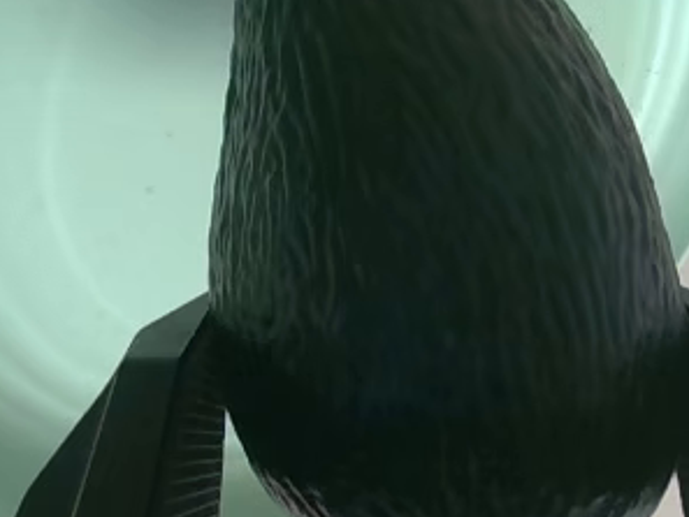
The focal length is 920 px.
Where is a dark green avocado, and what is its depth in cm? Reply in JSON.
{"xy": [446, 293], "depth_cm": 9.3}
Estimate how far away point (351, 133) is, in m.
0.095
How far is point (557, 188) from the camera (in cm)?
9.4
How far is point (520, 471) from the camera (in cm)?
9.4
